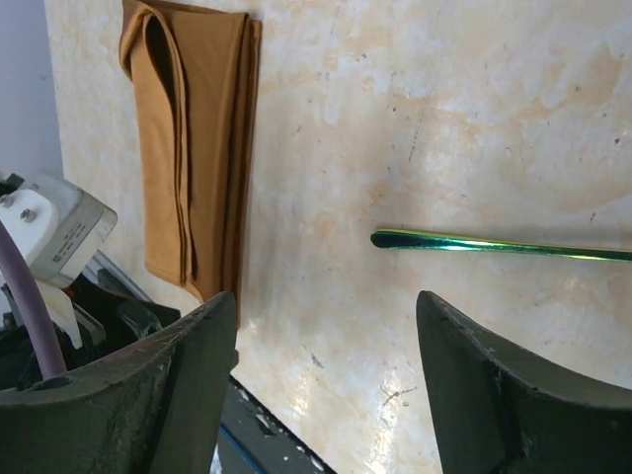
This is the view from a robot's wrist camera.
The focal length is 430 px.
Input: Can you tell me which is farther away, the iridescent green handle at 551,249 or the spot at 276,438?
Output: The spot at 276,438
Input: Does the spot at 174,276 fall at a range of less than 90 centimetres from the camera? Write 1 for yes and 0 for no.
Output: 1
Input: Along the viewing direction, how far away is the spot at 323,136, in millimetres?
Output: 255 millimetres
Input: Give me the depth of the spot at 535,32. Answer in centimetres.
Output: 16.2 centimetres
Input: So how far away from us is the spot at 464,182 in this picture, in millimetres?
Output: 195 millimetres
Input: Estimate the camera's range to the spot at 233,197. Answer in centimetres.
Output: 32.7 centimetres
